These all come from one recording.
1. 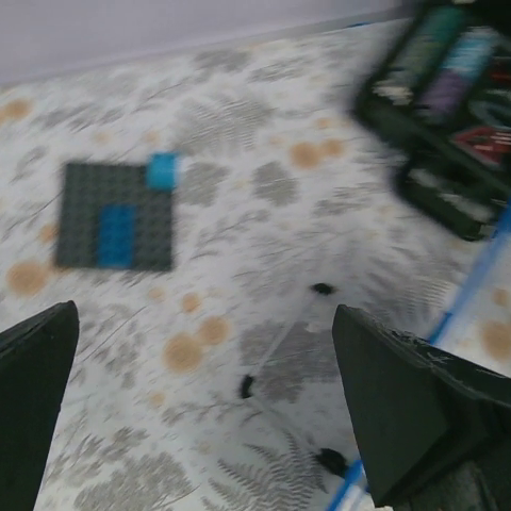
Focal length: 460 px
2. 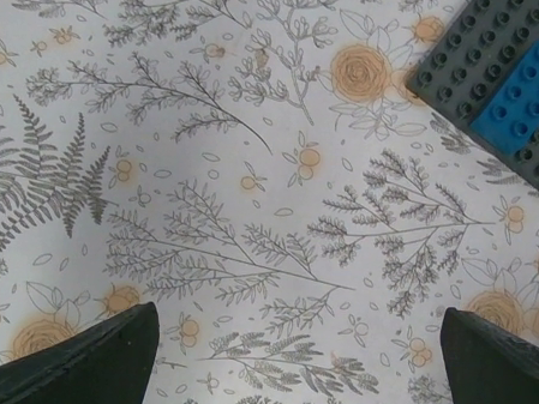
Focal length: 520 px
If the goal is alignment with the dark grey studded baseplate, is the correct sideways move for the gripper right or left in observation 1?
Left
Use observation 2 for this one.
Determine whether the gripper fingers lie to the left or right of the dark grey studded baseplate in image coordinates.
Left
